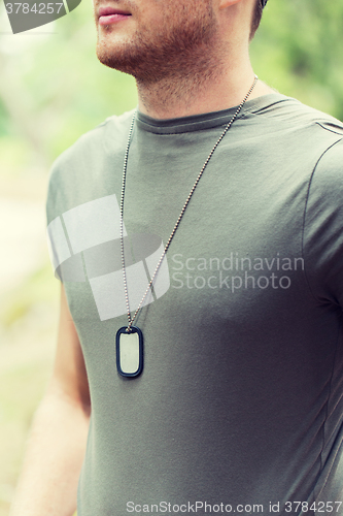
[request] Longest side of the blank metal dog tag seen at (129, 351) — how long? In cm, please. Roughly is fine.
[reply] 5 centimeters.
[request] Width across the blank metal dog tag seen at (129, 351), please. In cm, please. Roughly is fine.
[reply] 3 centimeters.
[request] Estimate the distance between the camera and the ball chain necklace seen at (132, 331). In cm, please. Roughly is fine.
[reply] 80 centimeters.
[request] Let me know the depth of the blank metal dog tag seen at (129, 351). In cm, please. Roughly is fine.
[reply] 79 centimeters.
